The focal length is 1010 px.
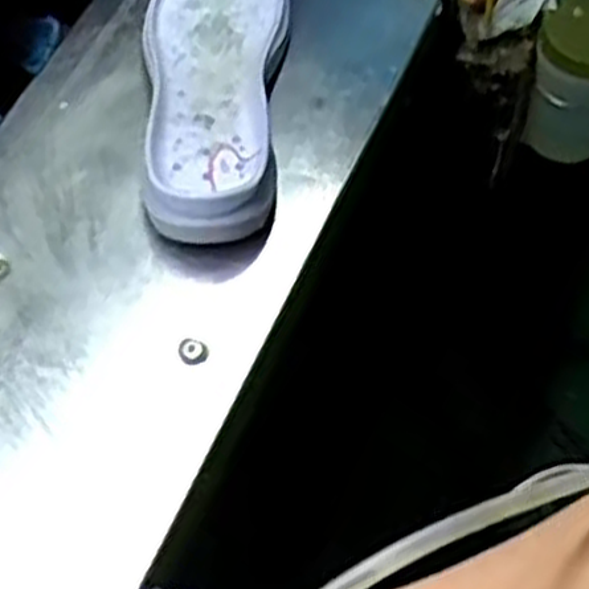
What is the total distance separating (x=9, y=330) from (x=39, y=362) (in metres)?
0.029

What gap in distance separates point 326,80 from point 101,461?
11.97 inches

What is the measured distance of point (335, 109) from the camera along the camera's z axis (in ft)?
2.232

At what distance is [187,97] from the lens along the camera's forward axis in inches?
26.00

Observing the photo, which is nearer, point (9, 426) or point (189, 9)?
point (9, 426)

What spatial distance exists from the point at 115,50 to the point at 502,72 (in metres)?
0.301

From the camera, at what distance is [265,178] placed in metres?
0.631

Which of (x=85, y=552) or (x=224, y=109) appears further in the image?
(x=224, y=109)

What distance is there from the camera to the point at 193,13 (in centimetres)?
69.6

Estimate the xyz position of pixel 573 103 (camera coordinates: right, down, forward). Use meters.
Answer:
(0.221, -0.151, 0.797)

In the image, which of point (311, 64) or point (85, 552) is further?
point (311, 64)

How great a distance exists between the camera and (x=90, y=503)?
54.5cm

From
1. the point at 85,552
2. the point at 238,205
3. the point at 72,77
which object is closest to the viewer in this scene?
the point at 85,552

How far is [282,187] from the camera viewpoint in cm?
64.9

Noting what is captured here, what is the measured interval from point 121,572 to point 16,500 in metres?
0.070

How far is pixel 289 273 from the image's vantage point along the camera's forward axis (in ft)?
2.032

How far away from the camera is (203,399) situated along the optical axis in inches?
22.53

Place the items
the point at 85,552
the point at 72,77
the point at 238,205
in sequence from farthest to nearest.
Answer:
the point at 72,77 → the point at 238,205 → the point at 85,552

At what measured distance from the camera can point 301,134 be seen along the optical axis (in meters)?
0.673

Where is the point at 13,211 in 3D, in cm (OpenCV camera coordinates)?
(-17.8, -5.3, 64.0)

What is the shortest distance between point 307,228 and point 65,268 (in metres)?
0.151

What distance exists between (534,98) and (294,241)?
30.5cm

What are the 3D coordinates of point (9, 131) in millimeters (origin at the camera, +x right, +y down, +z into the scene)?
(-191, -110, 673)
